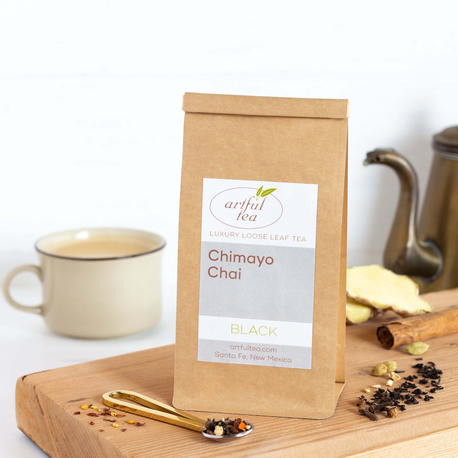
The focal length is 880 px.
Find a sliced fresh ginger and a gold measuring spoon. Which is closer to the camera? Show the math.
Sliced fresh ginger: pixel (385, 291), depth ≈ 63.2 cm
Gold measuring spoon: pixel (160, 411), depth ≈ 47.6 cm
Compare the depths: 47.6 < 63.2
Answer: gold measuring spoon
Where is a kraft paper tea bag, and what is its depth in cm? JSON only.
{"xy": [262, 256], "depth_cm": 46.5}
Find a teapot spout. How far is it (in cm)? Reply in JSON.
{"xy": [406, 224], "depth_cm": 72.9}
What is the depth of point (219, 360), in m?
0.475
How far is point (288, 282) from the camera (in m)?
0.466
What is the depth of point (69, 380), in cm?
51.8
